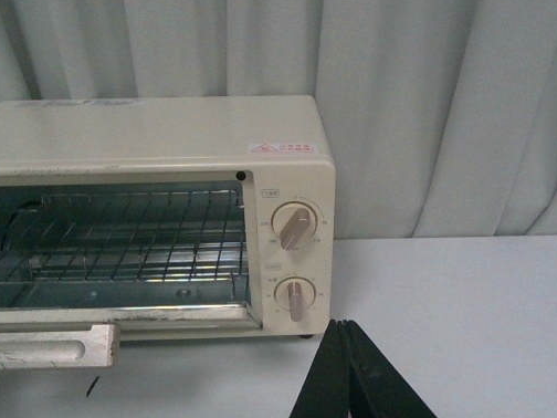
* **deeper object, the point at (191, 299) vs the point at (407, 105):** the point at (407, 105)
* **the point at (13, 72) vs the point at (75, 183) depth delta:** 149 mm
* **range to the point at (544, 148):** 537 mm
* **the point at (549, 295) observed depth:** 507 mm
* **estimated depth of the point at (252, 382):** 404 mm
